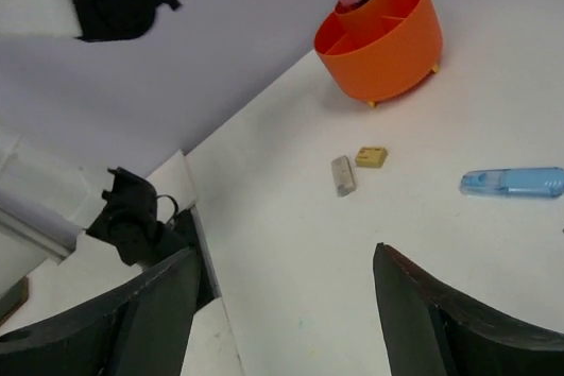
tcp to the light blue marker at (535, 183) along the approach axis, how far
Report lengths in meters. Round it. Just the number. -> 0.15
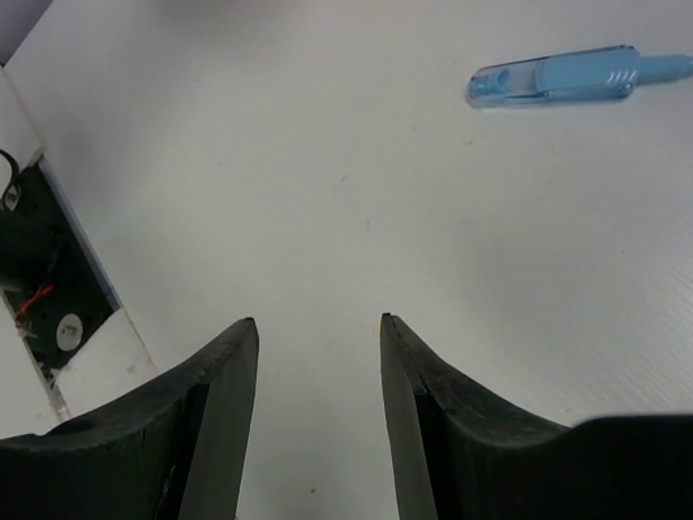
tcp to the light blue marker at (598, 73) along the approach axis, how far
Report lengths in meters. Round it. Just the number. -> 0.16
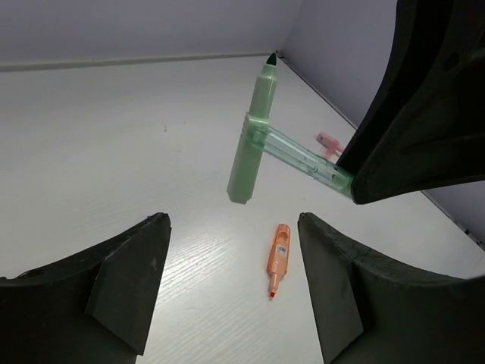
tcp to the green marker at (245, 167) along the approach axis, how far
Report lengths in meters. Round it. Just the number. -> 0.02
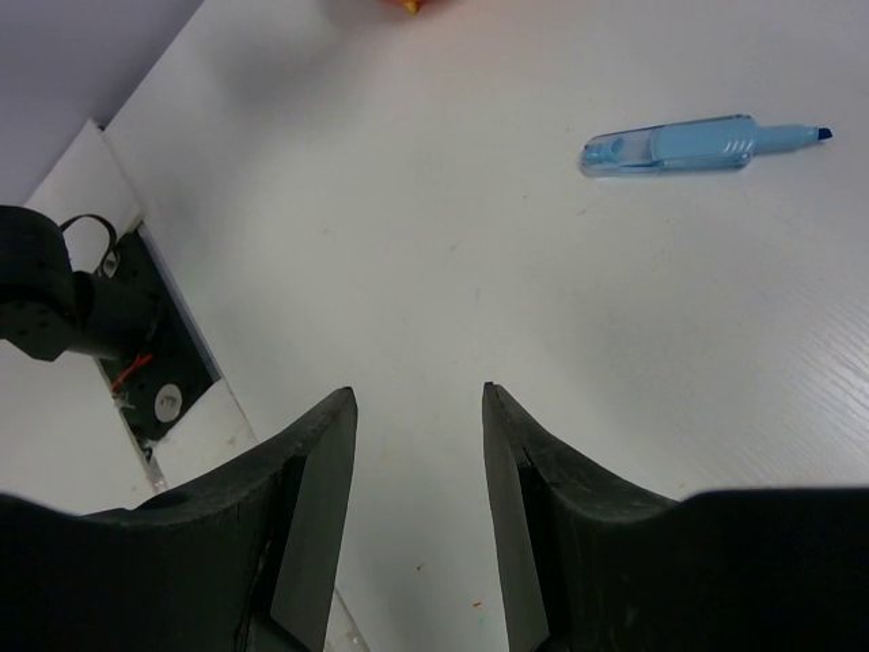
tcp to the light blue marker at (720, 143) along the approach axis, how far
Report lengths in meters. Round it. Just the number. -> 0.16
